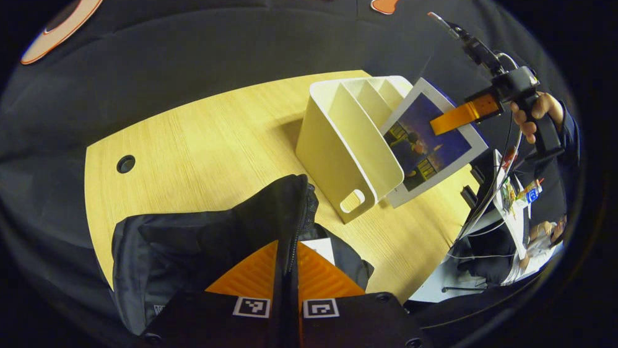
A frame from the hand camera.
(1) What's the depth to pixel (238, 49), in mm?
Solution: Somewhere near 394mm.
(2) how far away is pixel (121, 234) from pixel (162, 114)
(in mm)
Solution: Around 414mm, point to point.
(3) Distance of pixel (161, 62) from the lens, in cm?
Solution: Looks like 29.2cm.
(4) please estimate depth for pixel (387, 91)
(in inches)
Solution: Roughly 18.0in.
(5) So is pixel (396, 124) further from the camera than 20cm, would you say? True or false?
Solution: True.
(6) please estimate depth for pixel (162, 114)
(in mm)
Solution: Close to 442mm.
